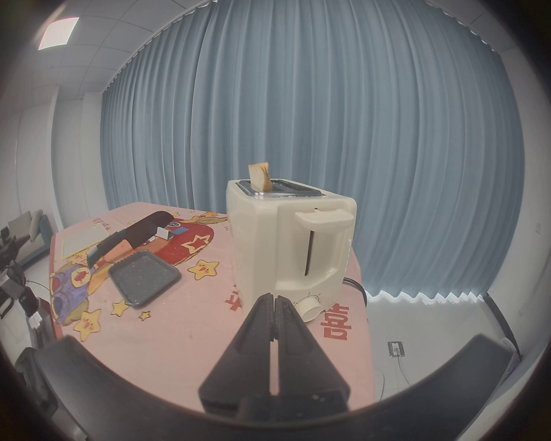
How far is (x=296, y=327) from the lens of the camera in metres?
0.061

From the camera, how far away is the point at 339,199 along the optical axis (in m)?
0.138

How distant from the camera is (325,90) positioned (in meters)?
0.680

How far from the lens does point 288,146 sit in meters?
0.858

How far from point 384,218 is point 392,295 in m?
0.720

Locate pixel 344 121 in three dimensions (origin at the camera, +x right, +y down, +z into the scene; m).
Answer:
(0.412, -0.598, 0.746)

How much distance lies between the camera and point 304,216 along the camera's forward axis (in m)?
0.113

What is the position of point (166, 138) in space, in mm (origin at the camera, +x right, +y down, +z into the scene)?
(-1022, -767, 1099)

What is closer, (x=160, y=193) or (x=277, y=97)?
(x=277, y=97)

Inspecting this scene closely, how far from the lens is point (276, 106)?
80.0 cm

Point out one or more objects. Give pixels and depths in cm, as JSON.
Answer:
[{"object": "toaster", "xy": [287, 242], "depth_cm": 12.2}]

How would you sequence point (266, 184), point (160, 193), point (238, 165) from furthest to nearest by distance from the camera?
point (160, 193), point (238, 165), point (266, 184)

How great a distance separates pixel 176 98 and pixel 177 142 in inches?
16.22

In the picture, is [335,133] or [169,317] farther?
[335,133]

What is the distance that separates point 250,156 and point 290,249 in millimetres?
964

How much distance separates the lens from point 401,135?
2.110ft

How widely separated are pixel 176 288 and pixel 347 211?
0.908 ft

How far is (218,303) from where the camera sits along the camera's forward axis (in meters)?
0.195
